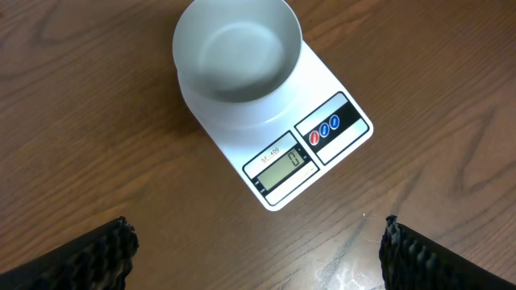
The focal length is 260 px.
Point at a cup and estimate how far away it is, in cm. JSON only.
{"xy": [237, 43], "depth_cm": 28.3}
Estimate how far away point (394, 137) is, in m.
0.302
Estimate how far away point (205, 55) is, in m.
0.281
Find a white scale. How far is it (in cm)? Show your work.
Location: (284, 144)
Edge pixels: (220, 149), (326, 67)
Size in the image = sqrt((326 - 220)^2 + (149 - 67)^2) = 134 px
Actual size ≈ 15.0 cm
Depth = focal length * actual size / size in the image = 260 * 15.0 / 134 = 29.1 cm
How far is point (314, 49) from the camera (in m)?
0.323
